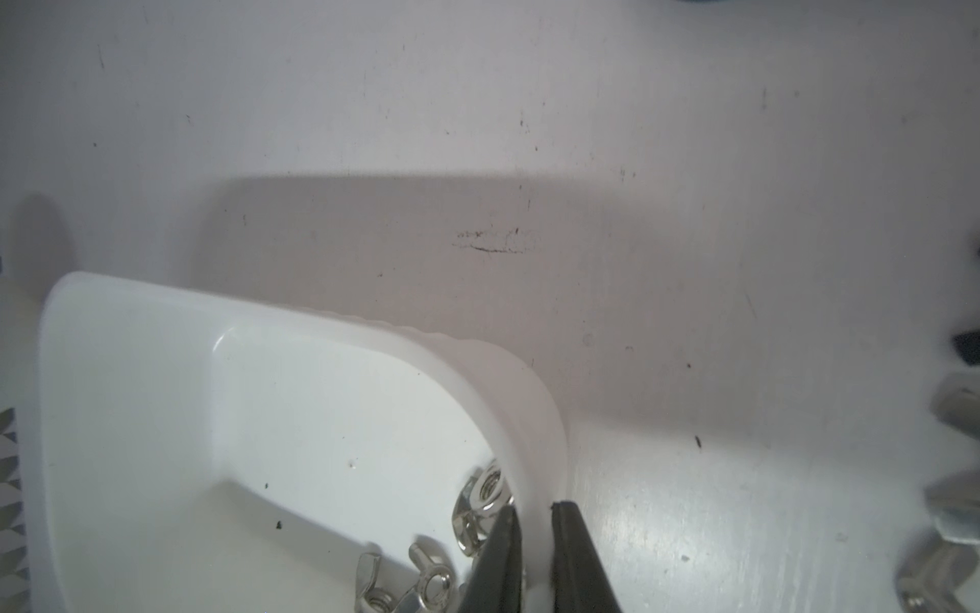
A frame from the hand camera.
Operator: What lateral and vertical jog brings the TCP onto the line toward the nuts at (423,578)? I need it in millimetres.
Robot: Left 40 millimeters, down 83 millimeters.
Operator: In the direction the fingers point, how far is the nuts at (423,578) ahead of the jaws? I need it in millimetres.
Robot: 28 millimeters.
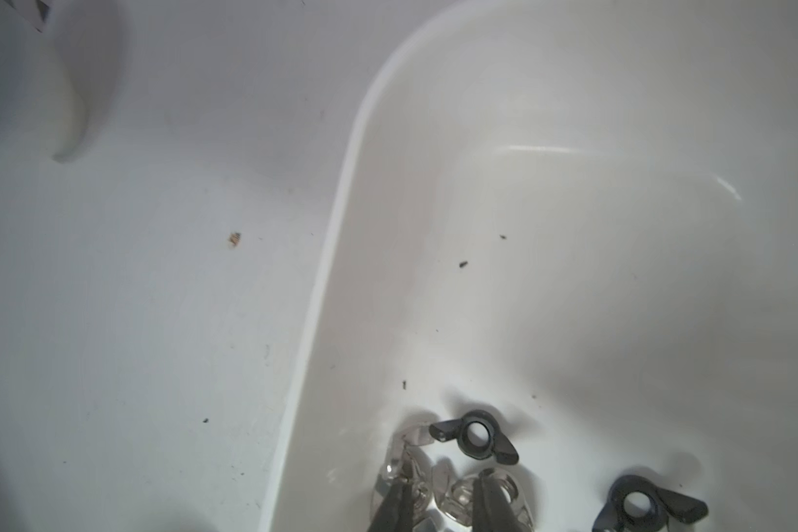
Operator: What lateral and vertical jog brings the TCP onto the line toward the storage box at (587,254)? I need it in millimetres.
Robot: Right 72 millimeters, up 42 millimeters.
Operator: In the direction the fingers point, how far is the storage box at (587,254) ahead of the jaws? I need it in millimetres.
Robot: 72 millimeters.
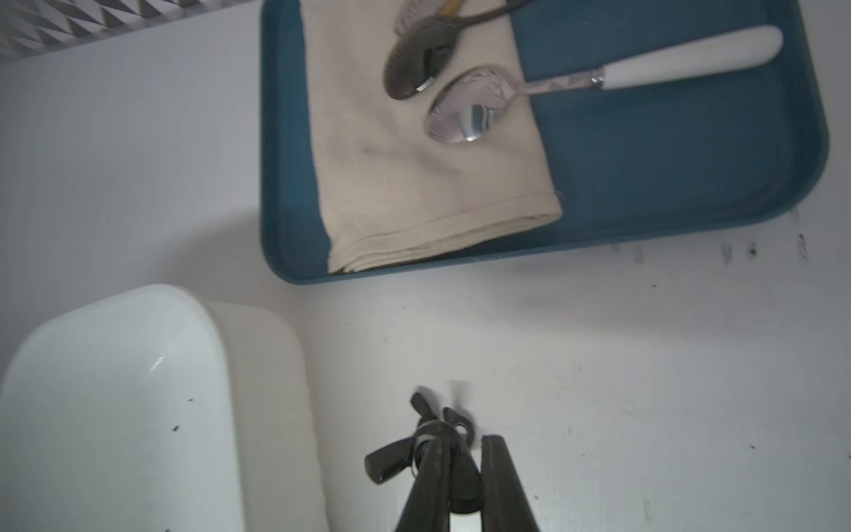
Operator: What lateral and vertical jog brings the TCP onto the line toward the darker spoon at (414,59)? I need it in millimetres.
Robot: Left 17 millimeters, up 114 millimeters.
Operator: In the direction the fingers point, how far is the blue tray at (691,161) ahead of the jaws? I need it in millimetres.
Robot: 98 millimeters.
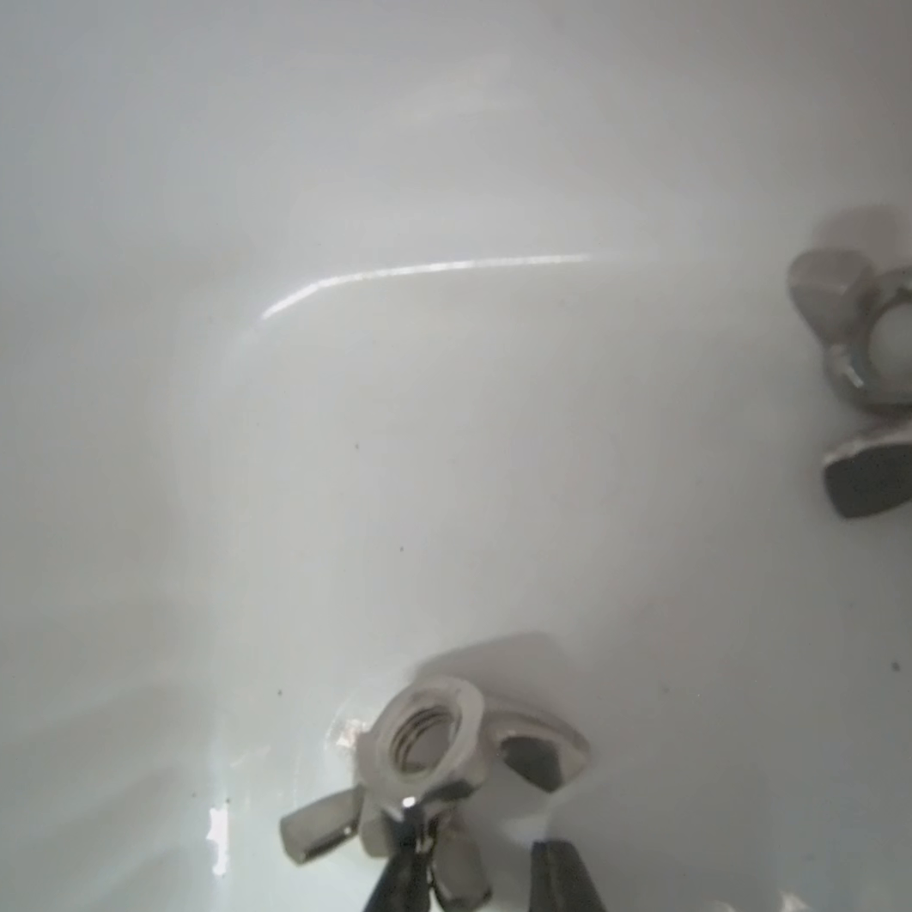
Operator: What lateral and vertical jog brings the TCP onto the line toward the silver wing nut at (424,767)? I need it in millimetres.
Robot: Left 3 millimeters, up 12 millimeters.
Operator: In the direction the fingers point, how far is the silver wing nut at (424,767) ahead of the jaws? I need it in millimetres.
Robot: 8 millimeters.
